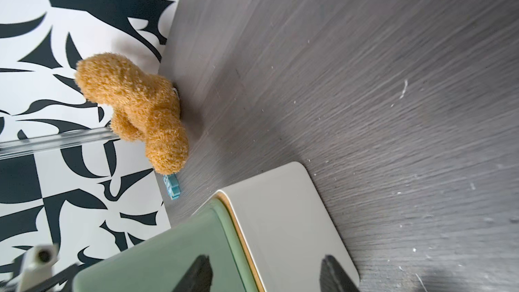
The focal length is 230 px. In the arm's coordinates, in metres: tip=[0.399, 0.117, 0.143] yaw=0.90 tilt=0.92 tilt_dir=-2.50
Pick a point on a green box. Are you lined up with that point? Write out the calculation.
Green box: pixel (150, 276)
Spot straight below the gripper: (404, 179)
Error right in the image: about -0.080 m
Error up in the image: about -0.047 m
Image right, in the arm's axes = (cos(yaw), sin(yaw)) = (cos(0.90), sin(0.90)) = (0.622, 0.783)
Image up, in the arm's axes = (-sin(yaw), cos(yaw)) = (-0.783, 0.622)
Move = error right * image right + error up * image up = -0.080 * (0.622, 0.783) + (-0.047) * (-0.783, 0.622) = (-0.013, -0.092) m
New position = tip + move = (0.399, 0.117) + (-0.013, -0.092) = (0.386, 0.025) m
Length of the move = sqrt((-0.013)^2 + (-0.092)^2) = 0.093 m
Lined up (within 0.02 m)? 0.093 >= 0.02, so no
